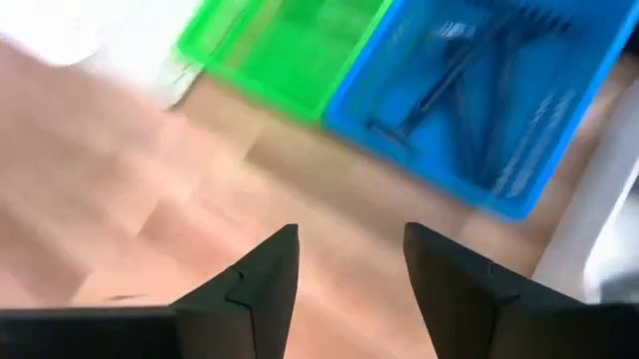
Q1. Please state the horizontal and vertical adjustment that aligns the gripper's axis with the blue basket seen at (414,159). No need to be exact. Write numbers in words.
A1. Right by four centimetres, up by zero centimetres

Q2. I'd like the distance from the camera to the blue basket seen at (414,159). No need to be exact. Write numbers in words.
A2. Eighteen centimetres

